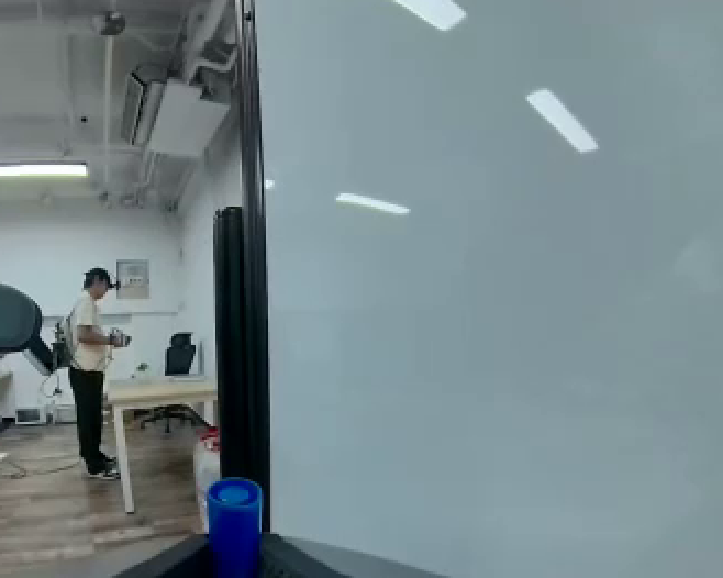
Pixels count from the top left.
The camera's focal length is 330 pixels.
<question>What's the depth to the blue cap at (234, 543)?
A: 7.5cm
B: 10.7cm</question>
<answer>A</answer>
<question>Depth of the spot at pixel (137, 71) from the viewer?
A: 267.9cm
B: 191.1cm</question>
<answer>B</answer>
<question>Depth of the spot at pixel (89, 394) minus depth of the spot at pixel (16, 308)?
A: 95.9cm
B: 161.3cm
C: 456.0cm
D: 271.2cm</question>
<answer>B</answer>
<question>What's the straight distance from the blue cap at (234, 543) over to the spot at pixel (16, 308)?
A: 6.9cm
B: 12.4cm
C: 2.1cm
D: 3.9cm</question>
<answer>B</answer>
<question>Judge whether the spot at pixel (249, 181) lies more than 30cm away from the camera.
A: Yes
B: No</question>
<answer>B</answer>
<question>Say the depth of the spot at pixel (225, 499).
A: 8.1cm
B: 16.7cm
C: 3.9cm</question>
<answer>A</answer>
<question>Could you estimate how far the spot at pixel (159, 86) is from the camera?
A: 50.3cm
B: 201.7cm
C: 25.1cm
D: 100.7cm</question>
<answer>B</answer>
